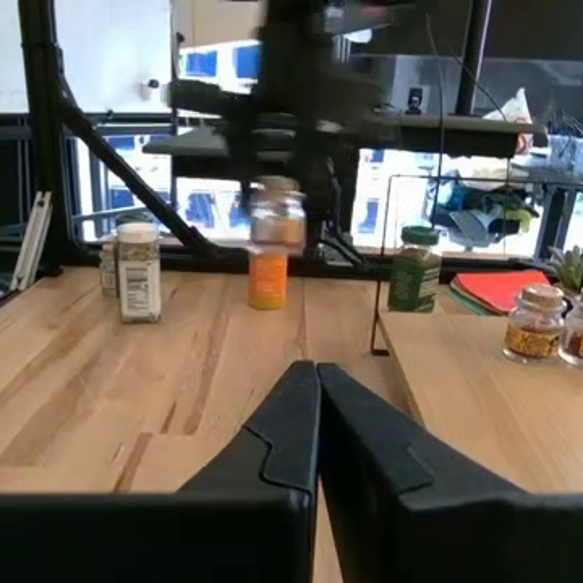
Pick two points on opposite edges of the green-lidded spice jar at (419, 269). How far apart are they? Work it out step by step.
Real size ≈ 5.5 cm
Edge pixels: (392, 266), (440, 272)
Apparent size = √((440 − 392)² + (272 − 266)²) = 48 px
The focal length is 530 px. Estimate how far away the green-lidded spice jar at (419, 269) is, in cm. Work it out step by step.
Depth = focal length × real size ÷ apparent size = 530 × 5.5 ÷ 48 = 60.7 cm
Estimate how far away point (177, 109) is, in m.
0.37
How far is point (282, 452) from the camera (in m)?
0.07
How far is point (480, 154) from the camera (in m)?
1.07
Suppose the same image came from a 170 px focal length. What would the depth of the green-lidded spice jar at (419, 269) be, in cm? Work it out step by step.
Depth = focal length × real size ÷ apparent size = 170 × 5.5 ÷ 48 = 19.5 cm
